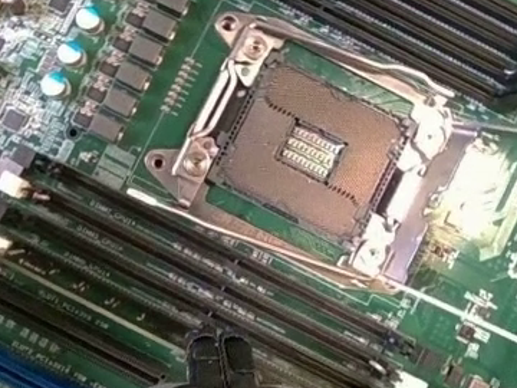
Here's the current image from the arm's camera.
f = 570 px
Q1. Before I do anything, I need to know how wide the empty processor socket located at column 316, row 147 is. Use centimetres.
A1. Looks like 5.9 centimetres.

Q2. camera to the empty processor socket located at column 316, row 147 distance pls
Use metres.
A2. The empty processor socket located at column 316, row 147 sits about 0.204 metres away.

